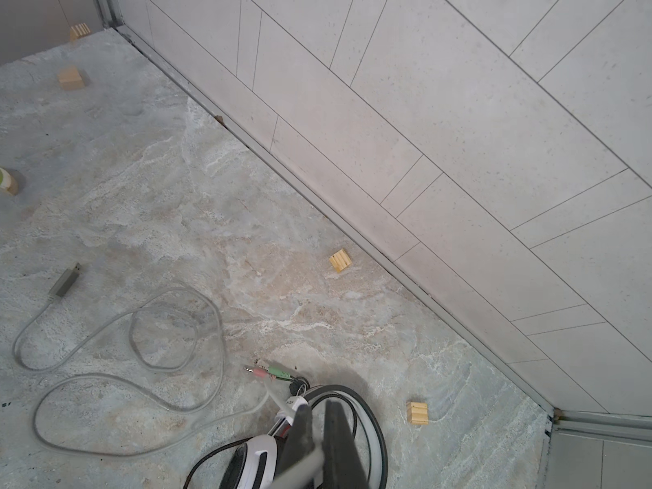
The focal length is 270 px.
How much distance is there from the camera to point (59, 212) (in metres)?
0.386

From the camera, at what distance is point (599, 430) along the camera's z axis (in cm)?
49.7

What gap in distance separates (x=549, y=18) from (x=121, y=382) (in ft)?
1.897

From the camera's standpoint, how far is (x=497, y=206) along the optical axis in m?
0.388

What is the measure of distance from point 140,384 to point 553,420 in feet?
2.490

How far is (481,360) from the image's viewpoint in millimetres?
533

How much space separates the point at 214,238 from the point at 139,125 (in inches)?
9.27

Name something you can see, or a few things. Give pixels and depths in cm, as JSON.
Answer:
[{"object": "USB plug", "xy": [65, 281], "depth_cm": 34.6}]

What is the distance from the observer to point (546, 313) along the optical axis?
447mm

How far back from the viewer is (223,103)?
56.7cm

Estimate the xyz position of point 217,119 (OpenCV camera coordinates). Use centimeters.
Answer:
(-21.5, -22.8, 55.1)

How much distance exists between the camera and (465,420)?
0.470 m

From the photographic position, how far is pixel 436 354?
50.3 centimetres

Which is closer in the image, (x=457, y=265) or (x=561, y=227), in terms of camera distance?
(x=561, y=227)

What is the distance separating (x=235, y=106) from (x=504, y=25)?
45.1 centimetres

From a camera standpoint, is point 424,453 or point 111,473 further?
point 424,453

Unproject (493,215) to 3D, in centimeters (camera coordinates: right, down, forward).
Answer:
(23.8, -3.7, 40.0)

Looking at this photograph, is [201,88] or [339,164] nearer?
[339,164]
